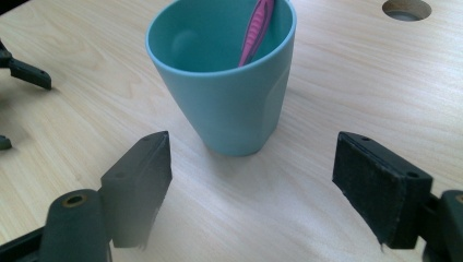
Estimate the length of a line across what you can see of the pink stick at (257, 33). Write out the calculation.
Actual size ≈ 1.2 cm
Endpoints: (247, 30), (264, 35)
Apparent size = √((264 - 247)² + (35 - 30)²) = 18 px
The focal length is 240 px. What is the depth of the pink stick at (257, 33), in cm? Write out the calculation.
Depth = focal length × actual size / apparent size = 240 × 1.2 / 18 = 16.0 cm
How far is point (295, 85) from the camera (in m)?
0.232
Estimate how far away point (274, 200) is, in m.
0.173
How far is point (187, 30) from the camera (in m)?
0.169
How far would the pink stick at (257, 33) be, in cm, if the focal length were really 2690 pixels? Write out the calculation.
Depth = focal length × actual size / apparent size = 2690 × 1.2 / 18 = 179.3 cm
